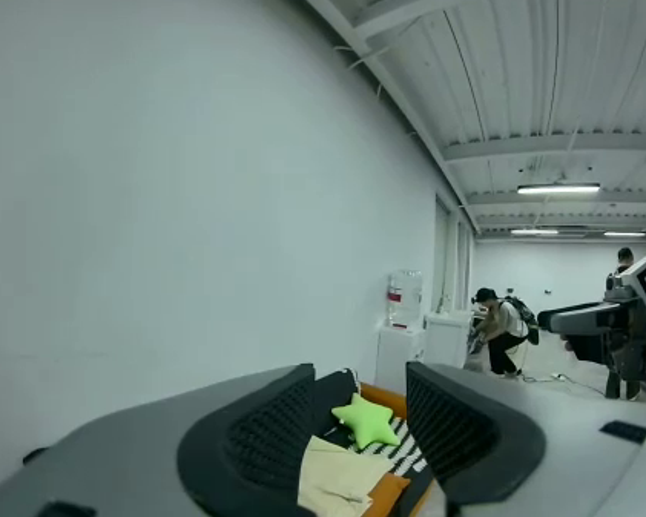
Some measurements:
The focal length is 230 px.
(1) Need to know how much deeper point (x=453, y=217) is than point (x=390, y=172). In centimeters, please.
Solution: 200 centimetres
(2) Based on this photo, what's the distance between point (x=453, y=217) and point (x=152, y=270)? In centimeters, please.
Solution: 440 centimetres
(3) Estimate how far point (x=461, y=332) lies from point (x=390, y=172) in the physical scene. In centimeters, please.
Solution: 190 centimetres
